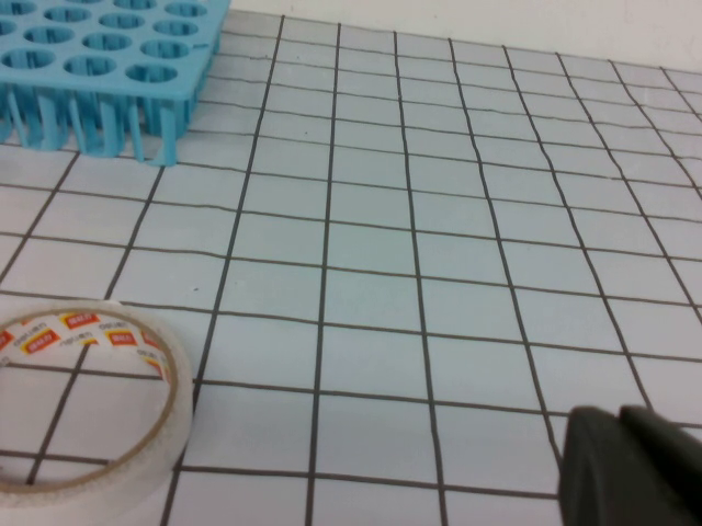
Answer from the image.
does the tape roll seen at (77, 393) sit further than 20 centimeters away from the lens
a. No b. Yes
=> b. Yes
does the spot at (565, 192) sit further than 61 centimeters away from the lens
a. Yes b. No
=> b. No
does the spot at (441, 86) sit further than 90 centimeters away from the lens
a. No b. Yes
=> a. No
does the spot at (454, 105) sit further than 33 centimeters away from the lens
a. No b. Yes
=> b. Yes
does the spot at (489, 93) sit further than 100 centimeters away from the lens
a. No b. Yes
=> a. No
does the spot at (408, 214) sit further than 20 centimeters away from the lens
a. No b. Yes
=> b. Yes
